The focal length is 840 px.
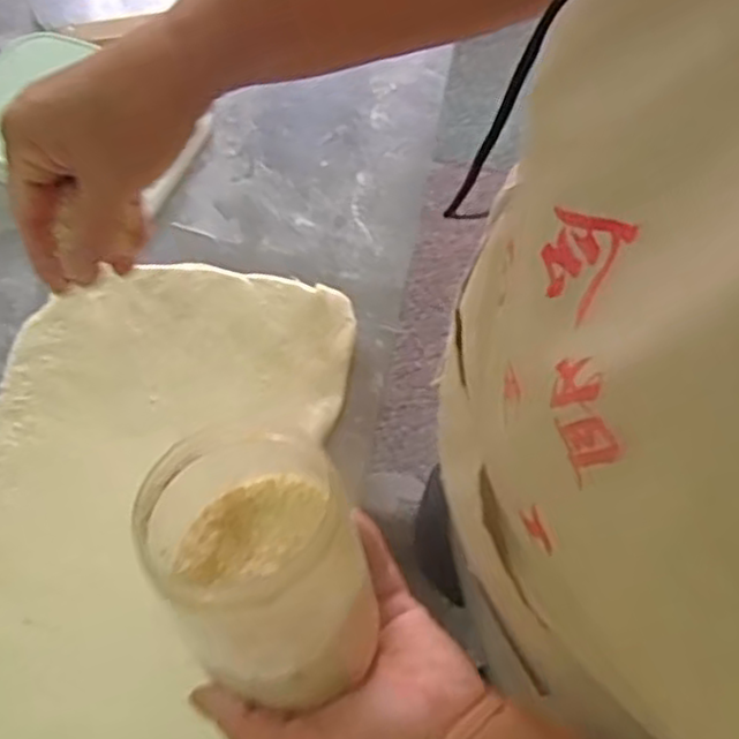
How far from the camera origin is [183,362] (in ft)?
2.02

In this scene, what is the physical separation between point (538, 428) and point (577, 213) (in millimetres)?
64

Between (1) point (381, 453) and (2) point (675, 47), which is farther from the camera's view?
(1) point (381, 453)

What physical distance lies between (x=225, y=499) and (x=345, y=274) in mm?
266

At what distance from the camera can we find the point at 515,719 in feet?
1.35

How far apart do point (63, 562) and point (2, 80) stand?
0.41 meters

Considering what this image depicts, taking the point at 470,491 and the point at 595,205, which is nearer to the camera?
the point at 595,205

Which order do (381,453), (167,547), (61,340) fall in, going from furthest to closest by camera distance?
(381,453) → (61,340) → (167,547)

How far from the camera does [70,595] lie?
53.9cm

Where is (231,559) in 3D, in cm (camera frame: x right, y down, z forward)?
(-7.3, 9.7, 44.2)

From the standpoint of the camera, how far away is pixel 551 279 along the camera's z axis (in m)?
0.25

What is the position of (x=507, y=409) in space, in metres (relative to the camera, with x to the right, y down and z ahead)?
(0.045, 0.012, 0.290)

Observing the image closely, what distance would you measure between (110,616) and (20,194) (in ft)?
0.95

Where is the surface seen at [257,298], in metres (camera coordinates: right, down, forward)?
(-0.087, -0.056, 0.637)

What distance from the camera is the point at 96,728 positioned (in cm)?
51.3

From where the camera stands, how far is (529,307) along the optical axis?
0.27m

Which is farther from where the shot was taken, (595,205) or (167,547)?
(167,547)

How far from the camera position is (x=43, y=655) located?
0.52 m

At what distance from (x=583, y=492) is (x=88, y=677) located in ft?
1.30

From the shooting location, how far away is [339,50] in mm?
376

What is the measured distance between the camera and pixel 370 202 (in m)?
0.69

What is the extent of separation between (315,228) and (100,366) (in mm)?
204

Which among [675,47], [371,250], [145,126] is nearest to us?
[675,47]
